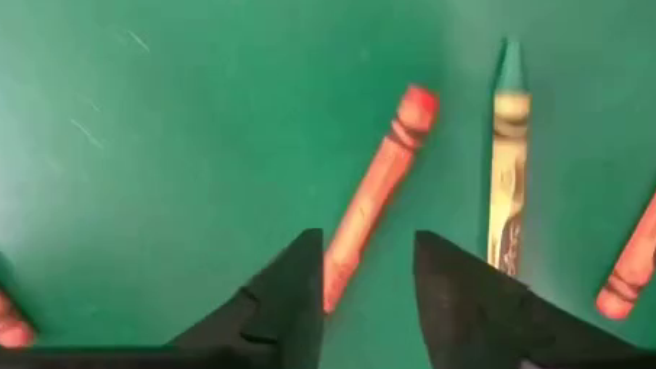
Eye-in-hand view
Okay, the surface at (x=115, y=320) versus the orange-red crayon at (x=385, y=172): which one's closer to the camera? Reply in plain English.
Looking at the surface at (x=115, y=320) and the orange-red crayon at (x=385, y=172), what sits nearer the lens is the orange-red crayon at (x=385, y=172).
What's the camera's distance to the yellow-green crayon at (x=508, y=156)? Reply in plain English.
The yellow-green crayon at (x=508, y=156) has a depth from the camera of 0.119 metres.
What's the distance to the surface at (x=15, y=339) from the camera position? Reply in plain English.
The camera sees the surface at (x=15, y=339) at a depth of 0.153 metres.
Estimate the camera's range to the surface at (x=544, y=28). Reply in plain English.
The estimated depth of the surface at (x=544, y=28) from the camera is 0.113 metres.
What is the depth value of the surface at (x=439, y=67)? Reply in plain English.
The camera sees the surface at (x=439, y=67) at a depth of 0.118 metres.
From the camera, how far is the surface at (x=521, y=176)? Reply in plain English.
The camera depth at the surface at (x=521, y=176) is 0.121 metres.
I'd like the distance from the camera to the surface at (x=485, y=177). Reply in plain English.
From the lens, the surface at (x=485, y=177) is about 0.128 metres away.
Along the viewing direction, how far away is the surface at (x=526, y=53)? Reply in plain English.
From where the picture was taken, the surface at (x=526, y=53) is about 0.115 metres away.
